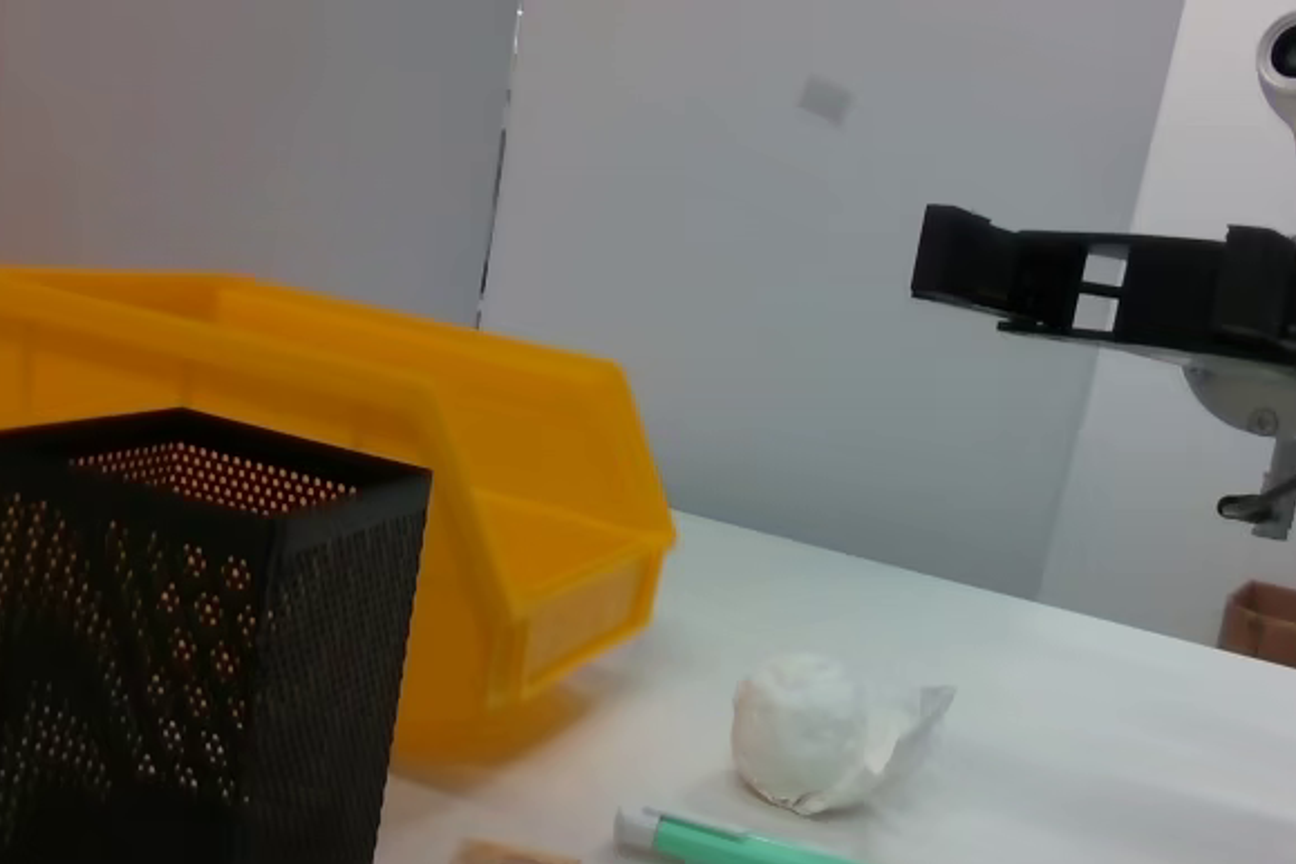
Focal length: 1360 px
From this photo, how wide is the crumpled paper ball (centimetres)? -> 5.6 centimetres
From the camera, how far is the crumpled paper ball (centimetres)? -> 41.9 centimetres
